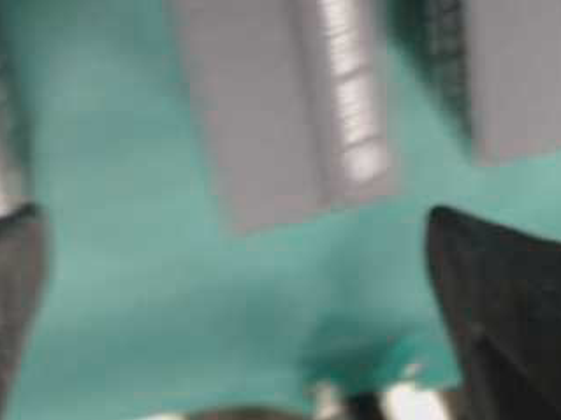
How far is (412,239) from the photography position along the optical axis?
0.463 metres

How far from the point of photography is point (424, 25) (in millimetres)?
383

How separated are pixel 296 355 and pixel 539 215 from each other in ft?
0.385

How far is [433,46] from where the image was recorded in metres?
0.371

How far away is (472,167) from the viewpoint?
1.484 feet

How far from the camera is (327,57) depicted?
0.312 m

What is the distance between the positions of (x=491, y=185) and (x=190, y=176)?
0.124 meters

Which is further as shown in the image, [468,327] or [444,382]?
[444,382]

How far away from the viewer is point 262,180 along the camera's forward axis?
329 millimetres

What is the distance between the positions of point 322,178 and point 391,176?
0.021 m

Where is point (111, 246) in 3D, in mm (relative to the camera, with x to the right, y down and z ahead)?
(-66, 14, 434)

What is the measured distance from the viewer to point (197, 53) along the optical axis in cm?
30.4

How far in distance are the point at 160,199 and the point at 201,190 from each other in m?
0.016

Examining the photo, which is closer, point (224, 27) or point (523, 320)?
point (523, 320)

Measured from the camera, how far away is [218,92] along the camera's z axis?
0.311m

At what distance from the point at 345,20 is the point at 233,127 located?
0.143 feet

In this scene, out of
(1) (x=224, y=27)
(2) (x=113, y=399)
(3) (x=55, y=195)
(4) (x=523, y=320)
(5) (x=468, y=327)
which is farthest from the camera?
(2) (x=113, y=399)

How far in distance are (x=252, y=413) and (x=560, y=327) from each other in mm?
383

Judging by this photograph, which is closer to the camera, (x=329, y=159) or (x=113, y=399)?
(x=329, y=159)

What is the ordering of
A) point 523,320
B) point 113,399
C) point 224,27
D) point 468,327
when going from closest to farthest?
point 523,320 → point 468,327 → point 224,27 → point 113,399

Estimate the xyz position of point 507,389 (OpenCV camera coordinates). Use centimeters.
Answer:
(2.8, 2.2, 14.0)

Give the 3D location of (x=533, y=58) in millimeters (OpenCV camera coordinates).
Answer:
(74, -44, 329)

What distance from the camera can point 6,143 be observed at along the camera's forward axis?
325 mm
